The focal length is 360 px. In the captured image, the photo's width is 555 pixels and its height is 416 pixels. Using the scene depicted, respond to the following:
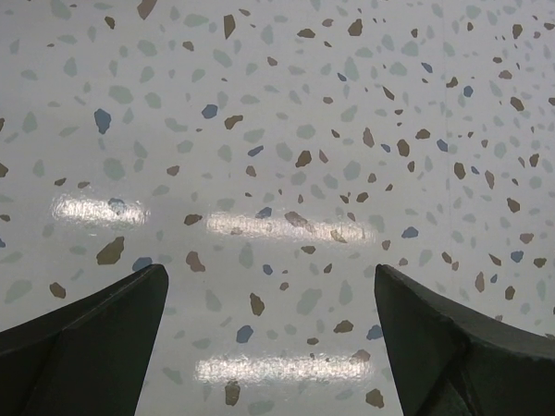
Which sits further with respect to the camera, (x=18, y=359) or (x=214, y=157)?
(x=214, y=157)

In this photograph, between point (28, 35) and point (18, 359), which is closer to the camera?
point (18, 359)

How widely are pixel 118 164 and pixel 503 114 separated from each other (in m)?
0.418

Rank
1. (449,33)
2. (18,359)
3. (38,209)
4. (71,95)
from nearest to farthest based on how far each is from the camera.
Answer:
(18,359), (38,209), (71,95), (449,33)

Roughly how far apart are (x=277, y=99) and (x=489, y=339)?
0.999 ft

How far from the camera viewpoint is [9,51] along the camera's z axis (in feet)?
0.966

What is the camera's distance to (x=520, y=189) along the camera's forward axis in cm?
39.8

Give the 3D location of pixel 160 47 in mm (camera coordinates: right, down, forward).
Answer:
(-104, -143, 326)

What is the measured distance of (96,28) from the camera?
1.033 feet

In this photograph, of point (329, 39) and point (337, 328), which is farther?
point (329, 39)

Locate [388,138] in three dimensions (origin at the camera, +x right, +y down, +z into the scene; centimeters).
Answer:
(11.4, -7.2, 36.7)

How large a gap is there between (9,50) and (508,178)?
0.494 metres

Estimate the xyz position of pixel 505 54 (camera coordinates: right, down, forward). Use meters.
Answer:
(0.279, -0.189, 0.431)

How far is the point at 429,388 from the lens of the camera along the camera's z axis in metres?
0.091

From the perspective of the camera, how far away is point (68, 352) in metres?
0.082

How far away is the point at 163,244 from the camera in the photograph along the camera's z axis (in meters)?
0.295

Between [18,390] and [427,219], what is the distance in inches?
14.01

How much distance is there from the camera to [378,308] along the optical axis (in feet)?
0.464

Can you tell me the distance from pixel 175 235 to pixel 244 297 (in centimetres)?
7.7

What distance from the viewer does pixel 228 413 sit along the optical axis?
0.928 ft

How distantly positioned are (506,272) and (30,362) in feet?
1.385

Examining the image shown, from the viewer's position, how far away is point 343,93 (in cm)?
36.3

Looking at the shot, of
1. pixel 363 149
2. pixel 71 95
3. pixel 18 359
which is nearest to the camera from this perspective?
pixel 18 359
